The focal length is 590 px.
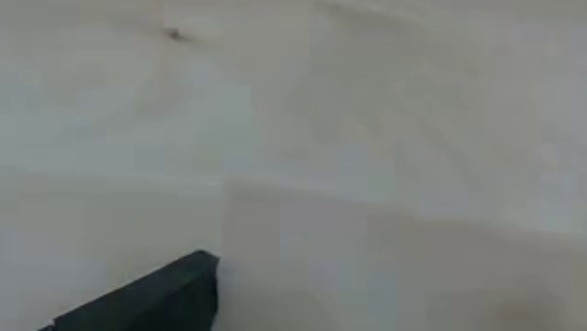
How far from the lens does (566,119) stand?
4.86 inches

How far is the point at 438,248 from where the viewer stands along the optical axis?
0.372ft

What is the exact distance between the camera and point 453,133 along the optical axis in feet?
0.393

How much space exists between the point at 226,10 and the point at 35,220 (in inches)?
2.09

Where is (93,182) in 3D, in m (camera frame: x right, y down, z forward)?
(-0.035, 0.003, 0.111)

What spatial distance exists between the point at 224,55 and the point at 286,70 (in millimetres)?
12

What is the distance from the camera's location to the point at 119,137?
4.45 inches

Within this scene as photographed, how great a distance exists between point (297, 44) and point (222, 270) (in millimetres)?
47

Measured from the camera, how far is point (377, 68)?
12.2 centimetres

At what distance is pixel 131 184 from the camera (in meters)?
0.111

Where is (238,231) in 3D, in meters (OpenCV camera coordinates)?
(-0.010, 0.012, 0.110)

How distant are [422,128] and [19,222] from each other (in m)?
0.076

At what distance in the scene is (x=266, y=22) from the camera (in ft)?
0.399

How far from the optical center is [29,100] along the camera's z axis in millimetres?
113

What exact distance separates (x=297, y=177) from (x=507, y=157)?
45 millimetres

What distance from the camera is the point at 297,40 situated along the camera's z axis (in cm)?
12.1

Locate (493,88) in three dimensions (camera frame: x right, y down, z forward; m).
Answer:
(0.043, -0.017, 0.123)

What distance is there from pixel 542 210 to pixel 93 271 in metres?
0.087
